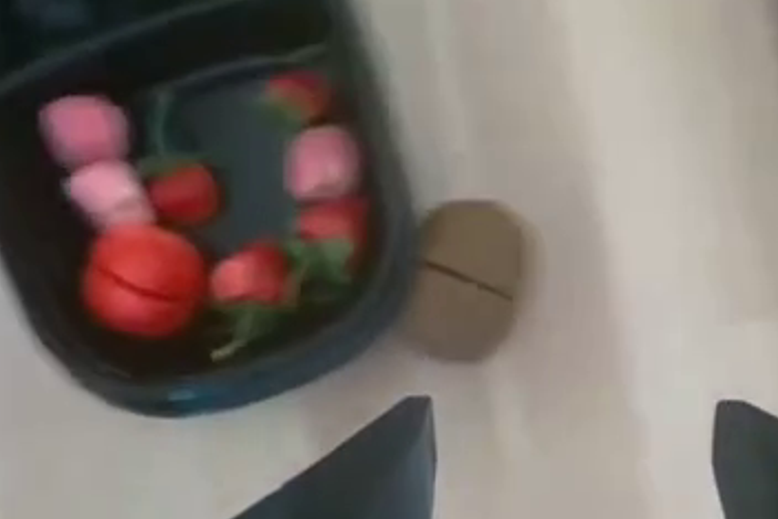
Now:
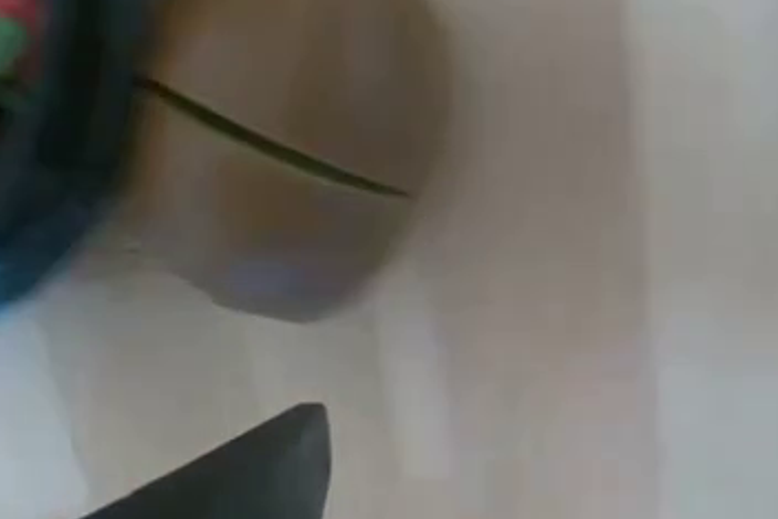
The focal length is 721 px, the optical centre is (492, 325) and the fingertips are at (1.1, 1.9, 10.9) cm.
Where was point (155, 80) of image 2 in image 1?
[423, 258]
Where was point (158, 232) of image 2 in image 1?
[415, 329]
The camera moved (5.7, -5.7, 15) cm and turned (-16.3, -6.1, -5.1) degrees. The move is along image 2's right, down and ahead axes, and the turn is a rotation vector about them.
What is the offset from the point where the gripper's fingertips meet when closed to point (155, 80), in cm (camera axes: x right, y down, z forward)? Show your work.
In image 1: (423, 258)
Lens distortion: small
Without the rotation = (423, 258) rotated by (16.3, 6.1, 5.1) degrees = (514, 37)
Parallax in x = 514 - 155 = 359 px
Pixels from centre = 514 - 492 = 22 px
Depth = (focal length * move right - pixels from centre * move ahead) / parallax = (721 * 5.7 - 22 * 15) / 359 = (4109.7 - 330) / 359 = 3779.7 / 359 = 10.5 cm
Right of the camera = (x - centre x) * depth / focal length = (155 - 492) * 10.5 / 721 = -4.9 cm
Down from the camera = (y - centre y) * depth / focal length = (80 - 325) * 10.5 / 721 = -3.6 cm
From the fingertips = (right, down, depth) - fingertips = (-4.9, -3.6, 10.5) - (1.1, 1.9, 10.9) = (-6.0, -5.5, -0.4) cm
Would the fingertips close on that exact spot? no
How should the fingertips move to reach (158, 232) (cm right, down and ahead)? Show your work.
In image 1: (415, 329)
Lens distortion: small
Without the rotation = (415, 329) rotated by (16.3, 6.1, 5.1) degrees = (500, 115)
Parallax in x = 500 - 158 = 342 px
Pixels from centre = 500 - 492 = 8 px
Depth = (focal length * move right - pixels from centre * move ahead) / parallax = (721 * 5.7 - 8 * 15) / 342 = (4109.7 - 120) / 342 = 3989.7 / 342 = 11.7 cm
Right of the camera = (x - centre x) * depth / focal length = (158 - 492) * 11.7 / 721 = -5.4 cm
Down from the camera = (y - centre y) * depth / focal length = (232 - 325) * 11.7 / 721 = -1.5 cm
From the fingertips = (right, down, depth) - fingertips = (-5.4, -1.5, 11.7) - (1.1, 1.9, 10.9) = (-6.5, -3.4, 0.8) cm
Would the fingertips close on that exact spot? no
